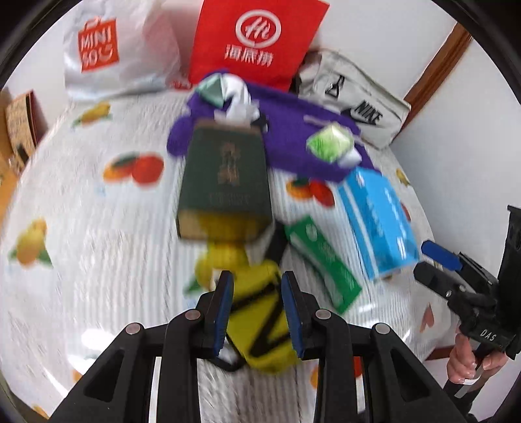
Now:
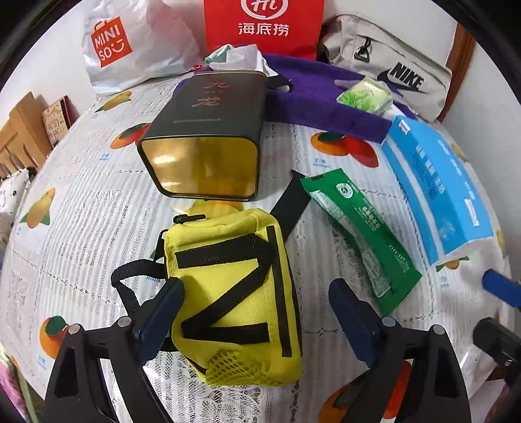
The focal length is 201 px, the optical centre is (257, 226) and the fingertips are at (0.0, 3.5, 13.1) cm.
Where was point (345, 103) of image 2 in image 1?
[314, 150]
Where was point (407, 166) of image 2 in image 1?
[357, 210]
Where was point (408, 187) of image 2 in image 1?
[356, 226]
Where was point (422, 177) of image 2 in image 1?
[368, 220]
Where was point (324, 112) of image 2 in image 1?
[299, 163]
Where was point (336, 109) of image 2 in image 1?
[309, 161]
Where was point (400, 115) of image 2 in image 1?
[358, 165]
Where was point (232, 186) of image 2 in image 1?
[236, 234]
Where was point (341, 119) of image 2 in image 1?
[311, 169]
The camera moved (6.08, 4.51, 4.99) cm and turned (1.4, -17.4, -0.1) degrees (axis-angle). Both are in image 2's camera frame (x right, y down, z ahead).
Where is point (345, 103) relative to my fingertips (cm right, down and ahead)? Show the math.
Match in image 1: (314, 150)
Lens distortion: too large to triangulate
Depth by eye ≈ 21.4 cm
Right of the camera ≈ 12.0 cm
Down from the camera ≈ -16.5 cm
From the fingertips = (right, down, depth) − fingertips = (12.0, -16.5, 21.4) − (0.0, 3.5, 13.1) = (12.0, -20.0, 8.3) cm
Between the fingers? no
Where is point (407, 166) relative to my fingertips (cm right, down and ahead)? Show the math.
Match in image 1: (357, 210)
Lens distortion: too large to triangulate
Depth by eye ≈ 15.9 cm
Right of the camera ≈ 15.7 cm
Down from the camera ≈ -6.3 cm
From the fingertips = (right, down, depth) − fingertips = (15.7, -6.3, 15.9) − (0.0, 3.5, 13.1) = (15.7, -9.8, 2.8) cm
Between the fingers? no
